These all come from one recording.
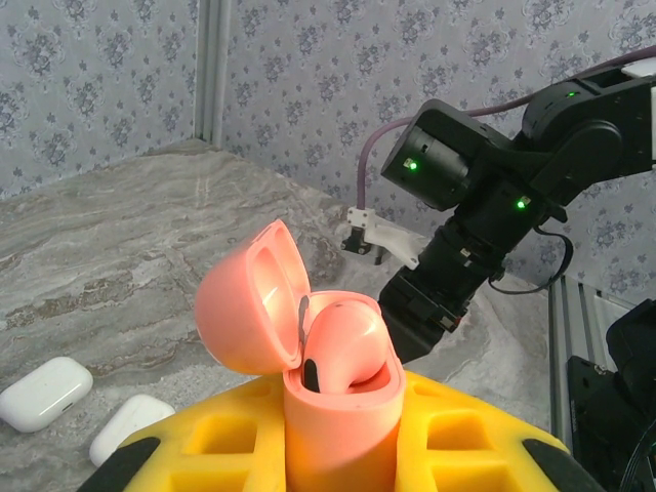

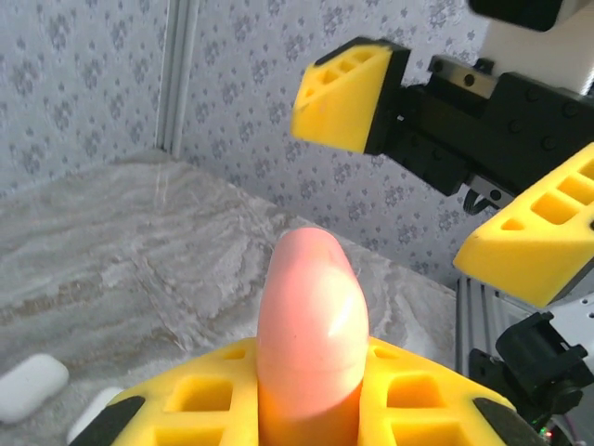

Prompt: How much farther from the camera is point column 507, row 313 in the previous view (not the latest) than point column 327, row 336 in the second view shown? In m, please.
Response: 0.503 m.

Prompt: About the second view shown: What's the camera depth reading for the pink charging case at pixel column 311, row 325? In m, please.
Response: 0.062 m.

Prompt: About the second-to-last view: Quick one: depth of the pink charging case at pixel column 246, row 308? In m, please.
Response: 0.059 m.

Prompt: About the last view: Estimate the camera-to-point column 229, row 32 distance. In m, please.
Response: 0.729 m.

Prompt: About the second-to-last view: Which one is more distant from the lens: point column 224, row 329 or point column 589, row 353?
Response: Point column 589, row 353.

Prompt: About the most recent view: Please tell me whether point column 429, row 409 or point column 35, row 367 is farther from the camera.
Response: Point column 35, row 367.

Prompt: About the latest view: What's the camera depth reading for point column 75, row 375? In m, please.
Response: 0.360 m.

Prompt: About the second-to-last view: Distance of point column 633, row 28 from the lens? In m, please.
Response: 0.518 m.

